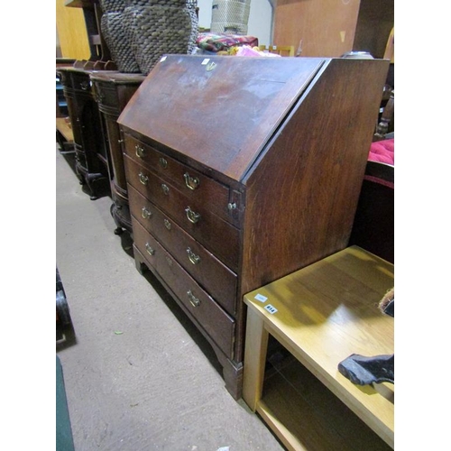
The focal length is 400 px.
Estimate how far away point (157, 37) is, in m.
2.056
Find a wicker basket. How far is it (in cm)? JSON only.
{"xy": [160, 32], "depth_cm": 204.4}
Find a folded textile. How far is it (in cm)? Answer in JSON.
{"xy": [223, 41], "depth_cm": 222.2}
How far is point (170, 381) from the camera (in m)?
1.732
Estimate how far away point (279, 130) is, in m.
1.230
